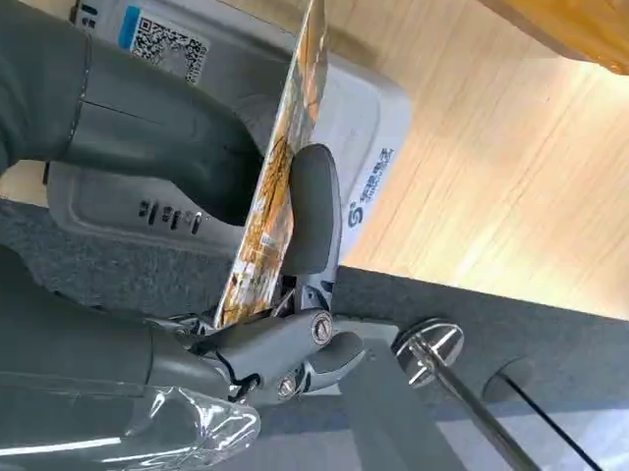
Input: depth from camera for the sensor near 352,118
A: 0.53 m
B: 0.16 m
C: 0.29 m
Output: B
Input: Could you figure out which of the surface at 446,353 and the surface at 50,273 is farther away?
A: the surface at 446,353
B: the surface at 50,273
Output: A
Input: At what distance from the camera does the surface at 478,267 appear?
A: 0.54 m
B: 0.29 m
Output: B
Input: Tell me which of the surface at 565,418 and the surface at 502,304 sits nearer to the lens.
A: the surface at 565,418
B: the surface at 502,304
Output: B
